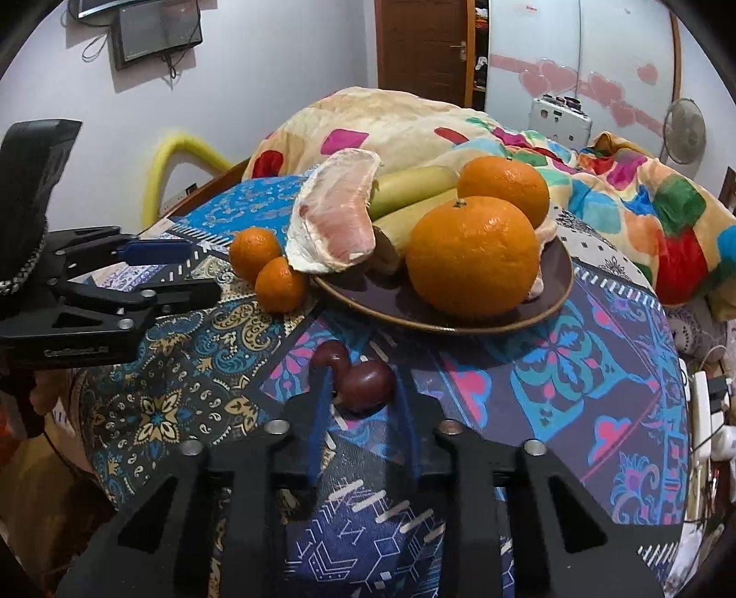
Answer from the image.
**Question:** Please tell me the depth of the spot at pixel x=397, y=95 as seen from the camera. (in centimetres)
**Answer:** 69.0 cm.

**Question:** For the log: distance between the dark brown plate at x=484, y=326 and the spot at pixel x=386, y=384? (in centimetres)
**Answer:** 5.2 cm.

**Question:** Say the depth of the spot at pixel x=588, y=404. (in centimetres)
**Answer:** 10.8 cm.

**Question:** Depth of the dark brown plate at x=484, y=326 from the viewer? (in centimetres)
**Answer:** 12.1 cm.

**Question:** what depth is the spot at pixel x=396, y=334 at
(in centimetres)
**Answer:** 14.8 cm.

**Question:** Is the spot at pixel x=255, y=122 or is the spot at pixel x=263, y=236 the farther one from the camera?
**Answer:** The spot at pixel x=255, y=122.

**Question:** If I drew a straight line from the spot at pixel x=355, y=76 to the spot at pixel x=588, y=404, how long would it be? (in centimetres)
**Answer:** 266.6 cm.

